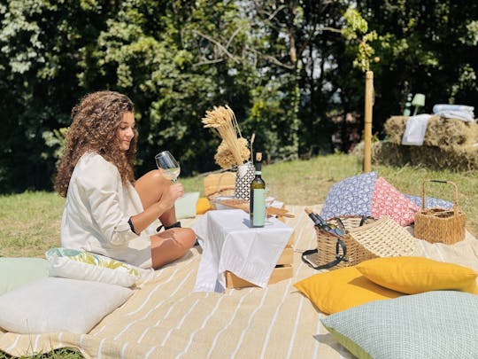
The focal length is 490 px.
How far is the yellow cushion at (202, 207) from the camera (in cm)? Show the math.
Edges: (203, 196), (203, 214)
Actual size ≈ 20.3 cm
Size in the image = 214 − 196 = 18 px
Distance from the camera = focal length × actual size / size in the image = 490 × 20.3 / 18 = 552.6 cm
